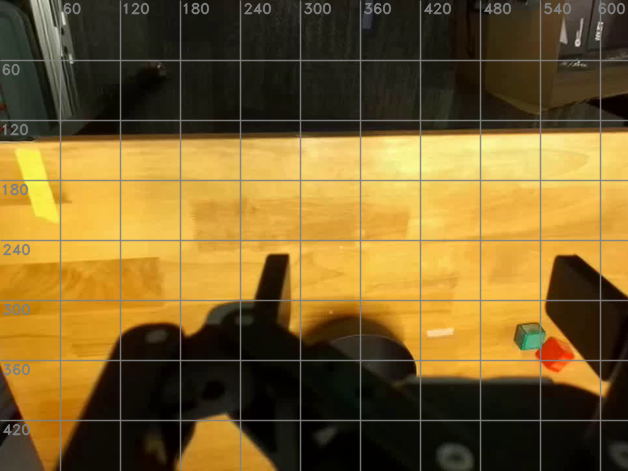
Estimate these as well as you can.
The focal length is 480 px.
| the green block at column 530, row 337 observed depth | 68.8 cm |
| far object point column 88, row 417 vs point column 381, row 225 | Point column 381, row 225 |
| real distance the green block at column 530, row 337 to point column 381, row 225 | 29.6 cm |
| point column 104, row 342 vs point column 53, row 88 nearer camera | Point column 104, row 342 |
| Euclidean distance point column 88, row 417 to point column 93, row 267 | 54.9 cm |
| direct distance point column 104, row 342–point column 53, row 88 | 66.7 cm |
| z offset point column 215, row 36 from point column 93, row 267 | 66.3 cm |
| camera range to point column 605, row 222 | 62.6 cm |
